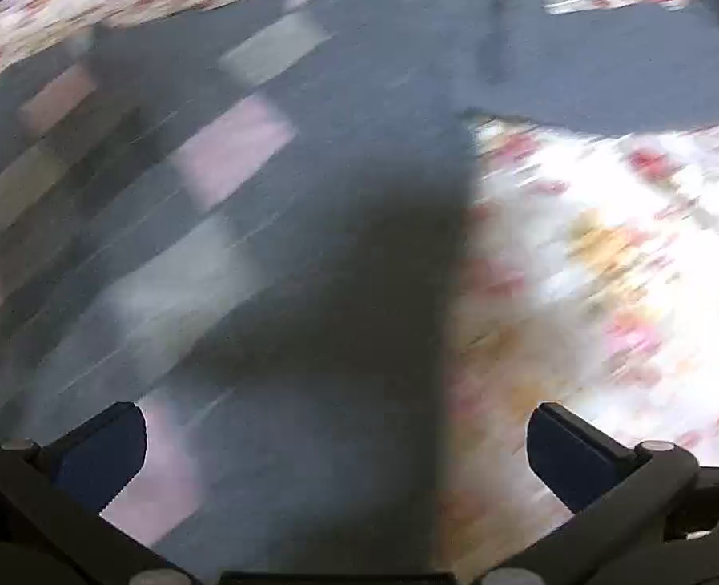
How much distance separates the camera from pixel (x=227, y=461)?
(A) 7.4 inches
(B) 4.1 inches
(A)
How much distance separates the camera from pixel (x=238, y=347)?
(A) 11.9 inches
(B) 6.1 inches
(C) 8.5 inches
(C)
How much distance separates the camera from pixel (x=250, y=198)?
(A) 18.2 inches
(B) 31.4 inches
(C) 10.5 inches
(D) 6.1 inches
(C)
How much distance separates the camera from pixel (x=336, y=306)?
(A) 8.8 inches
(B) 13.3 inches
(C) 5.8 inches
(A)
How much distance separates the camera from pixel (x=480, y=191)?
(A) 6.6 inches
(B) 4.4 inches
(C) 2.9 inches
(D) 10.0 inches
(D)
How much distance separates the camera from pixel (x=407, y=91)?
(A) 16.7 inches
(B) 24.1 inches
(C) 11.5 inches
(C)
